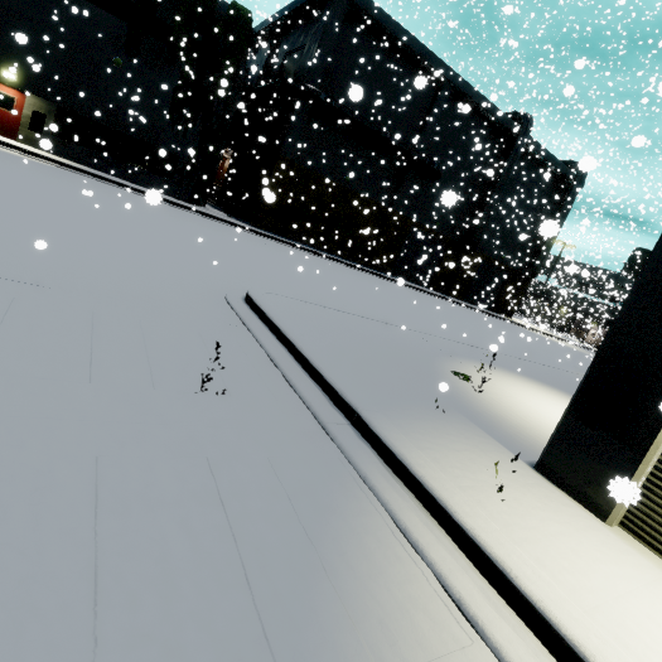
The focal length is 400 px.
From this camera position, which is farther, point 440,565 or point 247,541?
point 440,565

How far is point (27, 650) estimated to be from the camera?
186 cm

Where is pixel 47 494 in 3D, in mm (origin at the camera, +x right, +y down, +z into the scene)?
(-1759, 1009, 2584)

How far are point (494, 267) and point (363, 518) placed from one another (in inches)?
1637

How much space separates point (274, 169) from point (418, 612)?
26440mm

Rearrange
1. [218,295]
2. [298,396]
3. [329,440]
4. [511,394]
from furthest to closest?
[511,394], [218,295], [298,396], [329,440]

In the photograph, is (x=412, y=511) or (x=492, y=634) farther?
(x=412, y=511)

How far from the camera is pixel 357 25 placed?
2492cm

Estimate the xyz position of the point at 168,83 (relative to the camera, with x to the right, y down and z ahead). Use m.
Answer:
(-8.89, -13.55, 21.38)

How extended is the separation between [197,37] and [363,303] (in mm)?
18114

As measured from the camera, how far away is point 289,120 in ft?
82.8

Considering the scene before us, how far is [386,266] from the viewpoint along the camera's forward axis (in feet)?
111

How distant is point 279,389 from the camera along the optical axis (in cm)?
531

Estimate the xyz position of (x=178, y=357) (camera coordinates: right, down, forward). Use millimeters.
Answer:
(-1889, 315, 5048)

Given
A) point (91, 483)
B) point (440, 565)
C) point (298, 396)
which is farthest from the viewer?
point (298, 396)

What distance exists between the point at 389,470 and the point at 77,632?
2924mm

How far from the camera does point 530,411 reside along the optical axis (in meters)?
8.20

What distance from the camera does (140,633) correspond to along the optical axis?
2076 millimetres

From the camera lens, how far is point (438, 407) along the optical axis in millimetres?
6038

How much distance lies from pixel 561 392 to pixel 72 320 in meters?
12.1

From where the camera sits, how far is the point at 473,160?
1324 inches

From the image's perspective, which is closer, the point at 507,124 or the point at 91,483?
the point at 91,483

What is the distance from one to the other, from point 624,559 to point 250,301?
22.2ft
